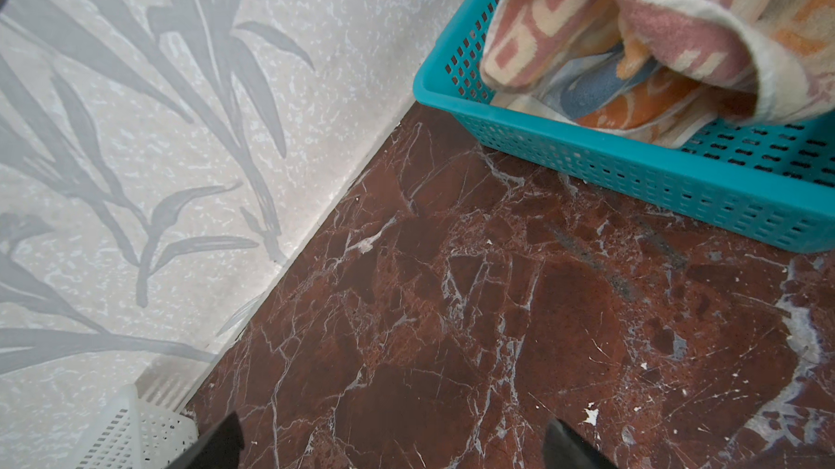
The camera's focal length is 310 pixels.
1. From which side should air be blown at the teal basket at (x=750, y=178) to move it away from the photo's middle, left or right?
Left.
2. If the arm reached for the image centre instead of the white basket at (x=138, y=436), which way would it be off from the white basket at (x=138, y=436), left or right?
Right.
